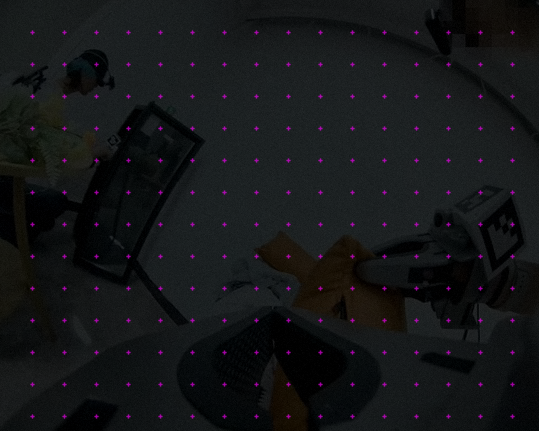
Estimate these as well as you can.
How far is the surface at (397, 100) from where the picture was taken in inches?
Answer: I'd estimate 30.2 inches.
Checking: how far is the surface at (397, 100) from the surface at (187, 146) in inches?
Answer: Just about 51.4 inches.
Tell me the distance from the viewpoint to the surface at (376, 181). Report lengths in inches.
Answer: Its depth is about 28.0 inches.
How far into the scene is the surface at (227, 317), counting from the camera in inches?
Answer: Looks like 3.5 inches.
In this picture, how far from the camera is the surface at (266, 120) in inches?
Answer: 37.5 inches.
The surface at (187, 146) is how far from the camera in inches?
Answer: Around 34.1 inches.
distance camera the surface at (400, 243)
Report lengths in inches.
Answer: About 7.0 inches.
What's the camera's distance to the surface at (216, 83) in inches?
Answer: Somewhere near 46.9 inches.
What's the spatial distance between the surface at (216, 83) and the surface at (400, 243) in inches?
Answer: roughly 65.7 inches
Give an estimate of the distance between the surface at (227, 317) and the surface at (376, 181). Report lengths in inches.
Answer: It comes to 33.7 inches.
